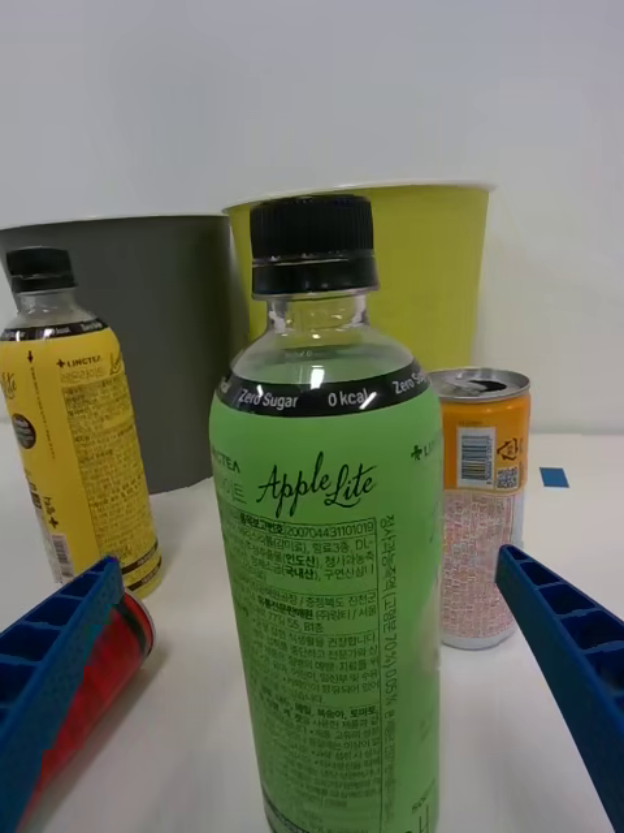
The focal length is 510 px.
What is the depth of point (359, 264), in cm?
11.7
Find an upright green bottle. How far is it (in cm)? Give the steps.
Position in the image: (326, 586)
Opposite edges: (220, 517), (441, 511)
Size in the image = √((441 - 220)² + (517 - 511)²) = 221 px
True size ≈ 5.7 cm
Distance = focal length · true size / size in the image = 510 · 5.7 / 221 = 13.2 cm
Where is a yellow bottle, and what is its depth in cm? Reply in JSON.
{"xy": [77, 430], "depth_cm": 26.5}
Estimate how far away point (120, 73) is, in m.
0.49
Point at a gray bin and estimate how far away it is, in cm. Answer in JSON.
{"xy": [156, 340], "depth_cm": 40.2}
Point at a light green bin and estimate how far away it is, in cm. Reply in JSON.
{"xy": [436, 275], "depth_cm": 33.6}
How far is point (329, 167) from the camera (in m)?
0.48
